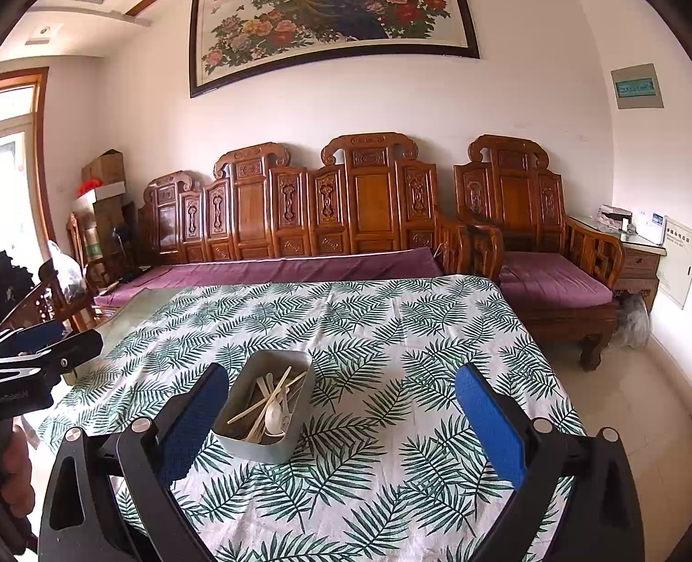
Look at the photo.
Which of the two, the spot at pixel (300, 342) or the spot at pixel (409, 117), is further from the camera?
Farther: the spot at pixel (409, 117)

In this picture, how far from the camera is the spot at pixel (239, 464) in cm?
Approximately 33 centimeters.

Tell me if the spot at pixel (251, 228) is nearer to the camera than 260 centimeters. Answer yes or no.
Yes.

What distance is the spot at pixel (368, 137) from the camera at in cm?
136 centimeters, roughly.

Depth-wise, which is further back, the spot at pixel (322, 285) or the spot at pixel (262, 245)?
The spot at pixel (262, 245) is the farther one.

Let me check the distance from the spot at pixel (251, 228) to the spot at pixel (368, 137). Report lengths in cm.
Roughly 85 centimeters.

